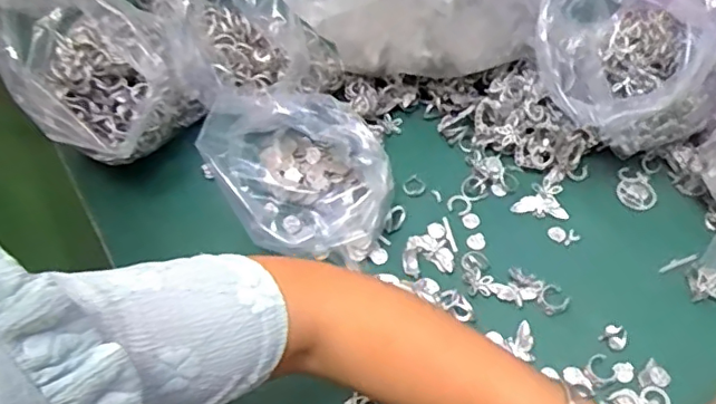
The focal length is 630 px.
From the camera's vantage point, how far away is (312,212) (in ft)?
1.784

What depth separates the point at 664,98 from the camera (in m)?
0.466

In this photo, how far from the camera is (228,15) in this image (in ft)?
2.025

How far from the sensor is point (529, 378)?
34.9 centimetres

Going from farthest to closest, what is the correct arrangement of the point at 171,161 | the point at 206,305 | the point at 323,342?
1. the point at 171,161
2. the point at 323,342
3. the point at 206,305

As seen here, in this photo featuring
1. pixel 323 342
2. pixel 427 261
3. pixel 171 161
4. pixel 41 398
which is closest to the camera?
pixel 41 398

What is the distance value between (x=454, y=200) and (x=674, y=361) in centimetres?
22.1

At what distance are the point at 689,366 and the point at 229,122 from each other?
1.369 feet

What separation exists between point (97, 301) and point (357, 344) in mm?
137

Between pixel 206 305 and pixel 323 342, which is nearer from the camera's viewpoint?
pixel 206 305

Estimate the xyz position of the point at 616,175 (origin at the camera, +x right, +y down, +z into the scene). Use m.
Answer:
(0.244, -0.025, 0.598)

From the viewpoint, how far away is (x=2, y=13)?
0.703 m

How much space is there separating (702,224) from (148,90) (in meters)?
0.502

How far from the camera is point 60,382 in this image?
0.235m

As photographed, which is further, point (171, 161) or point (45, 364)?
point (171, 161)

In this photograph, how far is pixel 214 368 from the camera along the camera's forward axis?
0.978 feet

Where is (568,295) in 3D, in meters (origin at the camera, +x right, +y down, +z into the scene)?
(0.175, 0.078, 0.527)

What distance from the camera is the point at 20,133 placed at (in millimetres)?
1578

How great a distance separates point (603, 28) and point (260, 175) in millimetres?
328

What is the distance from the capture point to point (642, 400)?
0.475 metres

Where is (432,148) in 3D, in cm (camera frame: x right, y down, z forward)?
(7.3, -5.2, 62.1)

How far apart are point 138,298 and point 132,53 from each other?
0.333 m
